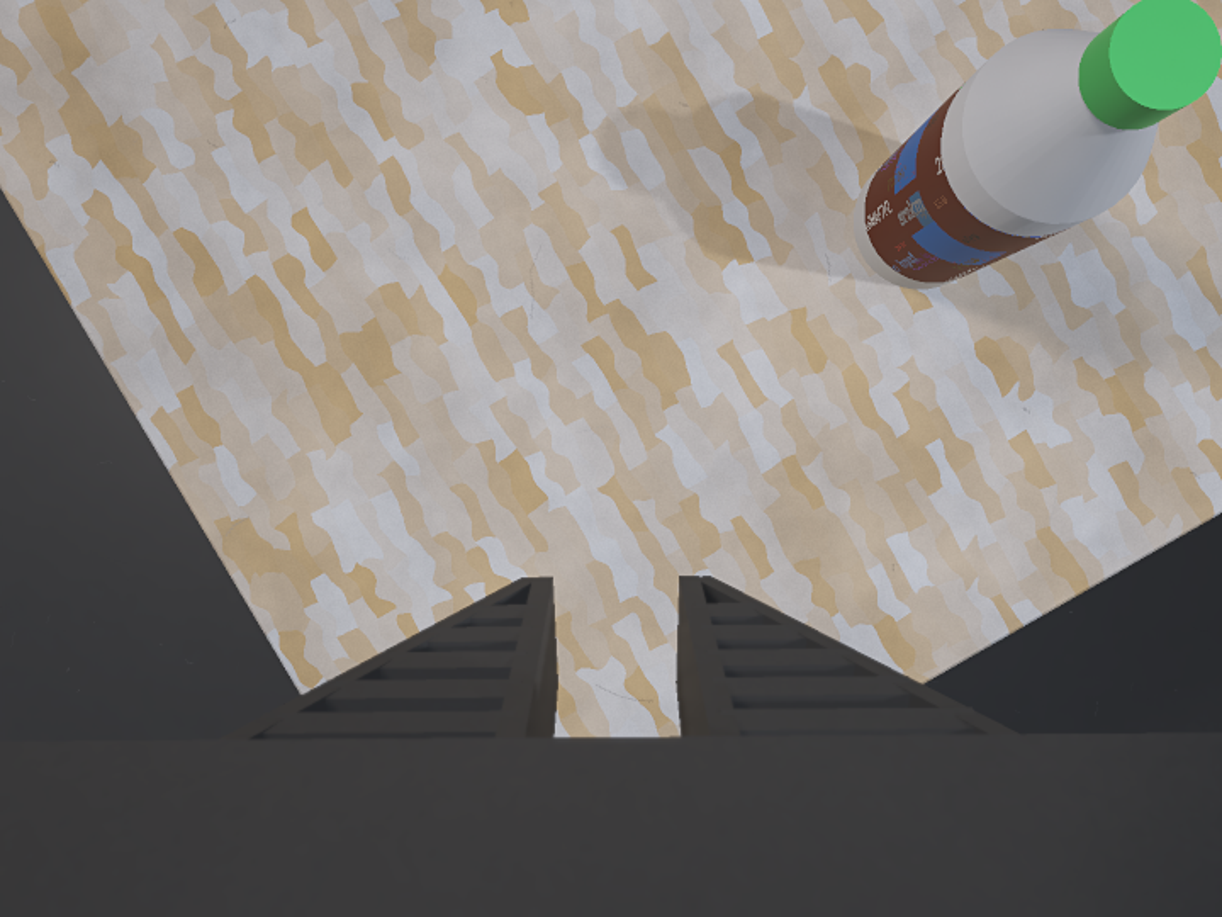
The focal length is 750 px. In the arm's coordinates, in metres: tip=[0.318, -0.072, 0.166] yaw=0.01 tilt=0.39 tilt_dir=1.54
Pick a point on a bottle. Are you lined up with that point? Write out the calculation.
Bottle: at (1034, 143)
Going straight down, the gripper lands at: (606, 496)
Gap right in the picture: about 0.129 m
Gap up in the picture: about 0.115 m
Picture right, in the arm's axes = (cos(yaw), sin(yaw)) = (cos(0.01), sin(0.01)) = (1.000, 0.010)
Picture up, in the arm's axes = (-sin(yaw), cos(yaw)) = (-0.010, 1.000)
Move = gap right * picture right + gap up * picture up = 0.129 * (1.000, 0.010) + 0.115 * (-0.010, 1.000) = (0.128, 0.116) m
New position = tip + move = (0.318, -0.072) + (0.128, 0.116) = (0.446, 0.044) m
Length of the move = sqrt(0.128^2 + 0.116^2) = 0.173 m
Lined up (within 0.02 m)? 0.173 >= 0.02, so no
